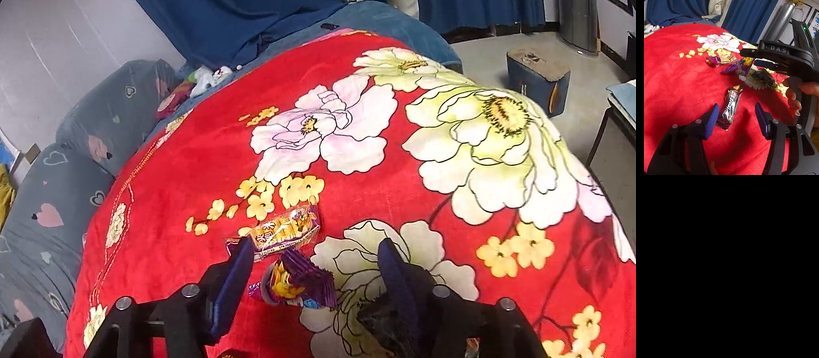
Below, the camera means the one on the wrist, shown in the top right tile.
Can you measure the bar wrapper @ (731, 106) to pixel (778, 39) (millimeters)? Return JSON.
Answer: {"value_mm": 2463}
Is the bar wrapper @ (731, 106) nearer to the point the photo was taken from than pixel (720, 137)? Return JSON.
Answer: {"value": false}
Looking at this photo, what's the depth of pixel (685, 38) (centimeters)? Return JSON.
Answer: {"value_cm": 22.8}
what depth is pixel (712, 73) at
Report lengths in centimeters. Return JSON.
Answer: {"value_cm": 17.0}
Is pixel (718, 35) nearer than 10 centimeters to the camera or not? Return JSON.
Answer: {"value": false}
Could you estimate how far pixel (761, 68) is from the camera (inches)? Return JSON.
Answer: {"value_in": 8.8}
